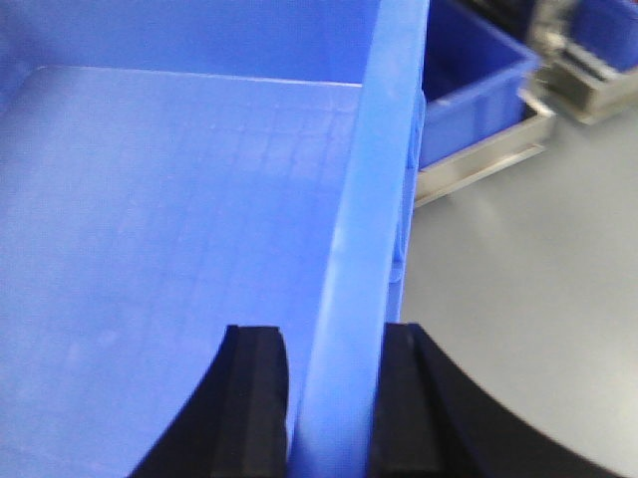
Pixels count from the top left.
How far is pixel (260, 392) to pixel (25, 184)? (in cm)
32.3 cm

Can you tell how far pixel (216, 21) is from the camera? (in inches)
14.1 in

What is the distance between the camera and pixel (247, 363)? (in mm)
98 mm

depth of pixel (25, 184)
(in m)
0.342 m

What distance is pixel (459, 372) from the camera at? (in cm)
9.3 cm

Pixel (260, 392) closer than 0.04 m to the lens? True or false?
false

